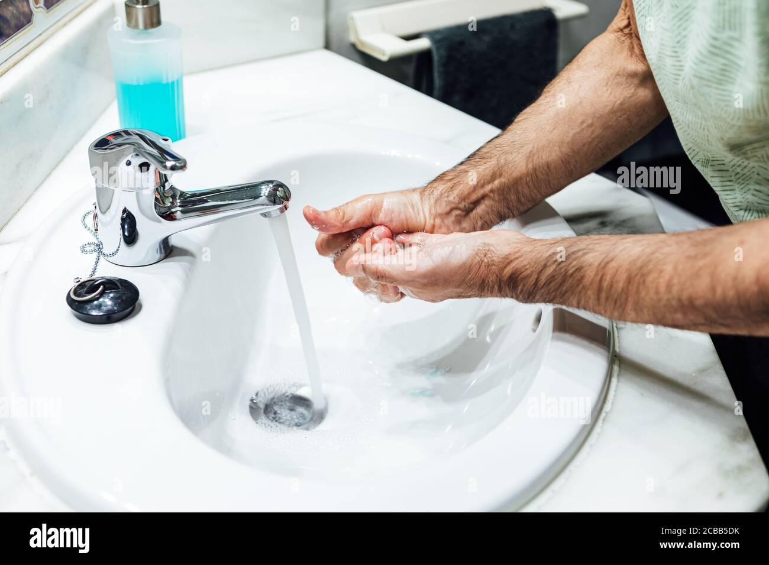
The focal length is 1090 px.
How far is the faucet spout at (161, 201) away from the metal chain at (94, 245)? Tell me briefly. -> That's roughly 7.3 cm.
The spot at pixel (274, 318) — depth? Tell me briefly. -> Looks like 95.1 cm.
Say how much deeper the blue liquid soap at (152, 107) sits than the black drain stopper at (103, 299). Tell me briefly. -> The gap is 19.4 cm.
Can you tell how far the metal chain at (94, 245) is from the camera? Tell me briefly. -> 81.0 cm.
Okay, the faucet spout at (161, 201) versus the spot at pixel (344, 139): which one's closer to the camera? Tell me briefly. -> The faucet spout at (161, 201) is the nearer one.
